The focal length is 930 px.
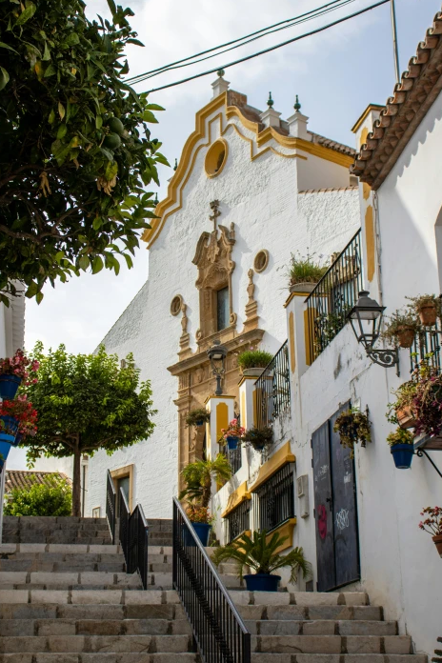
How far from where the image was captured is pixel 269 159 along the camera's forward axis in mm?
24759

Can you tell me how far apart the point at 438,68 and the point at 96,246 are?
4.76 m

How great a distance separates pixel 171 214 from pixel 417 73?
19.9m

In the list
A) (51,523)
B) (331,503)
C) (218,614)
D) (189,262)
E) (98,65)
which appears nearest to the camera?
(98,65)

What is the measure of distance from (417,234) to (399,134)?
111 cm

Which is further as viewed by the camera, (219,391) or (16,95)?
(219,391)

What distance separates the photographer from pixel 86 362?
21075 millimetres

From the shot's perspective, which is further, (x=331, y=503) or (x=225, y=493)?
(x=225, y=493)

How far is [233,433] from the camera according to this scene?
54.0 feet

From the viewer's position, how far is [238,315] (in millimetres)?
24259

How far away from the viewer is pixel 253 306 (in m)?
23.6

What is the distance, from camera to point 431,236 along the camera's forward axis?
28.4ft

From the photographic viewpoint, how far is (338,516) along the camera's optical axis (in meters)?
10.7

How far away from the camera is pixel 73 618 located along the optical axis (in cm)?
858

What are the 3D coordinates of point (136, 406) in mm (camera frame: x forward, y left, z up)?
(20707, 1880, -1668)

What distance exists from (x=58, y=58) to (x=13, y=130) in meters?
0.63

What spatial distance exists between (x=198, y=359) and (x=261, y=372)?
8.82m

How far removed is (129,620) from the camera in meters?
8.36

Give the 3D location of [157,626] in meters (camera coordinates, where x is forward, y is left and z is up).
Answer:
(8.39, 0.57, -2.67)

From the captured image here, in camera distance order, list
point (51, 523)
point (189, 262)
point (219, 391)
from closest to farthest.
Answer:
point (51, 523)
point (219, 391)
point (189, 262)

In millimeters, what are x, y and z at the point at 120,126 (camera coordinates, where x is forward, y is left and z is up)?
(4454, 481, 983)

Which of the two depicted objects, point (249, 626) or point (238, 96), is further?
point (238, 96)

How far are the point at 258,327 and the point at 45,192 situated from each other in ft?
61.8
